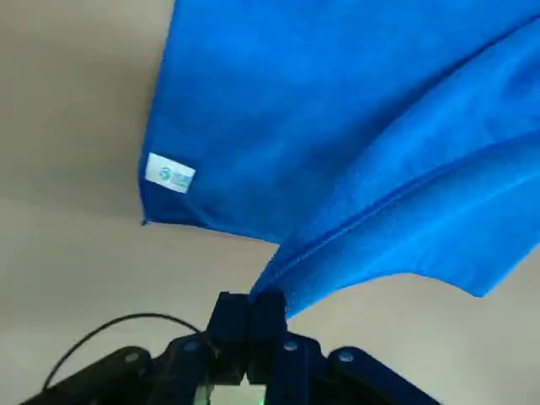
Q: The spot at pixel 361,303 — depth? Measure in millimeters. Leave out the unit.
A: 360
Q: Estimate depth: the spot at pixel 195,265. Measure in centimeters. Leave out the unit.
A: 30.5
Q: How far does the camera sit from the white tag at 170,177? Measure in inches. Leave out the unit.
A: 9.8
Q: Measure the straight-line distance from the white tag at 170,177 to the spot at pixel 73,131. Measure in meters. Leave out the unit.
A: 0.074
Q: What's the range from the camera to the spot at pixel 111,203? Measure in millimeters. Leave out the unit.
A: 263
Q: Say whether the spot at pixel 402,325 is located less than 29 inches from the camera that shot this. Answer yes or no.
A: yes
